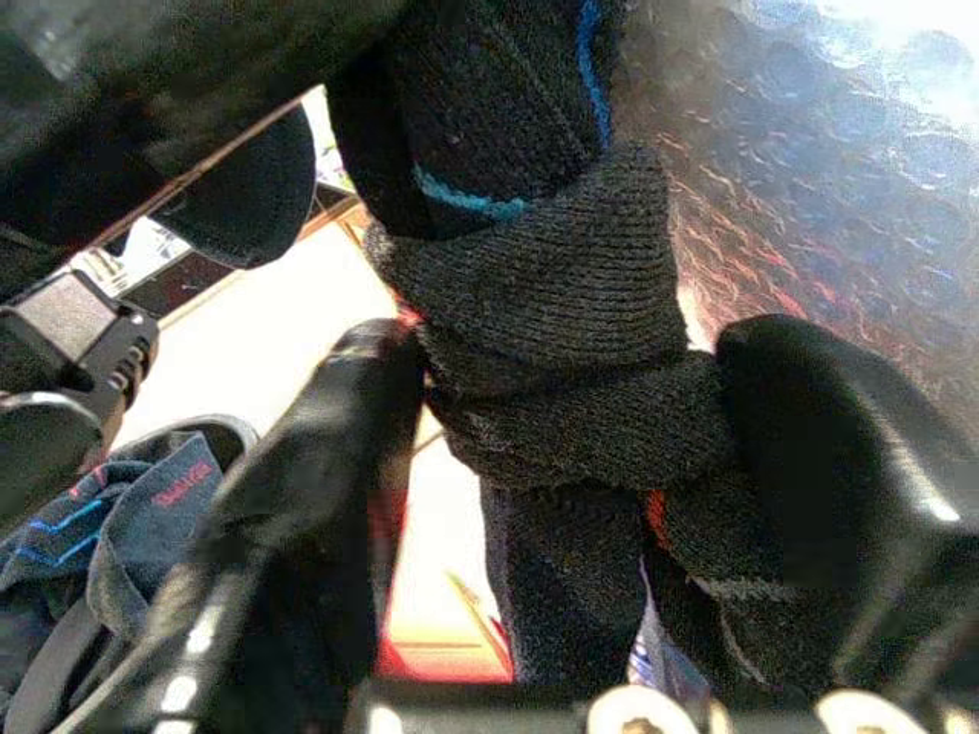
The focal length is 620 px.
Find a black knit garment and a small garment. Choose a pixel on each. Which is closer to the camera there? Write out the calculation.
Black knit garment: pixel (522, 237), depth ≈ 7.4 cm
Small garment: pixel (80, 543), depth ≈ 36.8 cm
Compare the depths: 7.4 < 36.8
Answer: black knit garment
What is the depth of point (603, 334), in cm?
7.6
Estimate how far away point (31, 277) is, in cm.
6.6
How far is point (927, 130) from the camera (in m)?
0.07
